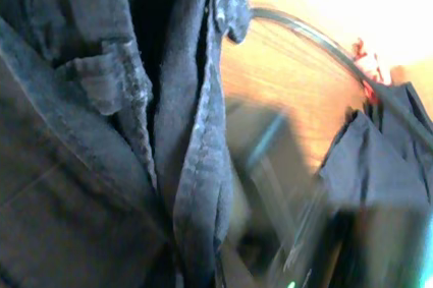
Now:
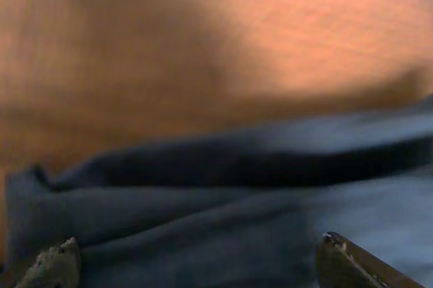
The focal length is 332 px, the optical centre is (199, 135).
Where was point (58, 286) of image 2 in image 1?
on the gripper
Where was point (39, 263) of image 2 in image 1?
on the gripper
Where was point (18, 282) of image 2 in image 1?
on the gripper
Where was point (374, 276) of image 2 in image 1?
on the gripper
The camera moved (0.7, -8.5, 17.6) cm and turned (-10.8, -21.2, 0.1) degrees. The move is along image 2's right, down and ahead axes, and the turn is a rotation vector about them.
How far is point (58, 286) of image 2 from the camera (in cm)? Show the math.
Match in image 1: it moves with the camera, so can't triangulate
Depth ≈ 7.9 cm
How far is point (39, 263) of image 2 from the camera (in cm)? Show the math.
Match in image 1: it moves with the camera, so can't triangulate
Depth ≈ 7.4 cm
